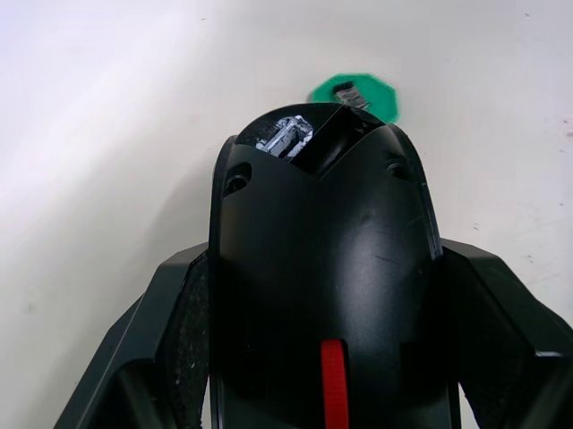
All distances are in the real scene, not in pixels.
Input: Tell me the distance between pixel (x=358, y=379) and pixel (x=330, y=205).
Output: My estimate is 1.5 inches.
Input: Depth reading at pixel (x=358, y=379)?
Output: Roughly 2.8 inches from the viewpoint.
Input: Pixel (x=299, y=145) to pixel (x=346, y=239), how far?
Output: I'd say 1.3 inches.
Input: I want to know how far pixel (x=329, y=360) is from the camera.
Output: Its depth is about 2.7 inches.
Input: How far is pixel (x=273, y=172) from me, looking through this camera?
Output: Around 3.5 inches.
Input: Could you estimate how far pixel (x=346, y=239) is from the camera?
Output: I'd estimate 3.2 inches.
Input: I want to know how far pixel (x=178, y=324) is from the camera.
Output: I'd say 2.5 inches.
